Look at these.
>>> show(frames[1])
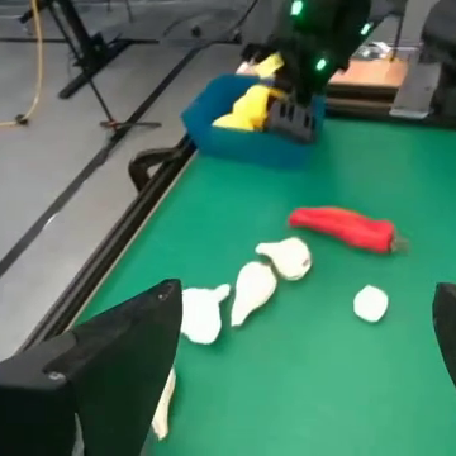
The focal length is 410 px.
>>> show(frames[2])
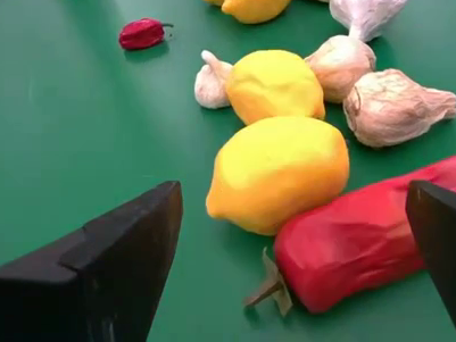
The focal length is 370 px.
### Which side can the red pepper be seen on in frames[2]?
Right

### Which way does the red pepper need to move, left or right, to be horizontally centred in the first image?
Left

